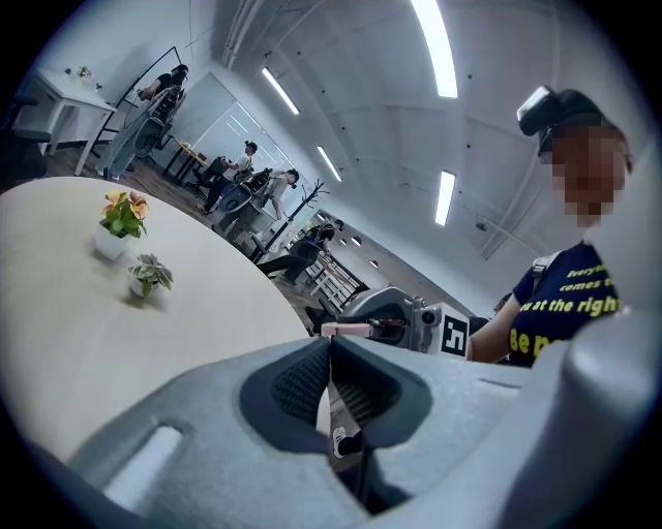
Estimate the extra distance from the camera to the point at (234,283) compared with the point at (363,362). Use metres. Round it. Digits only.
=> 0.4
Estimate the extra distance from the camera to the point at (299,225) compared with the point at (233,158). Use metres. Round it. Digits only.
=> 1.9
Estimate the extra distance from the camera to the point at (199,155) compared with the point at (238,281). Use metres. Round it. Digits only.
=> 1.9
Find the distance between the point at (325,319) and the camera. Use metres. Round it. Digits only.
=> 1.5
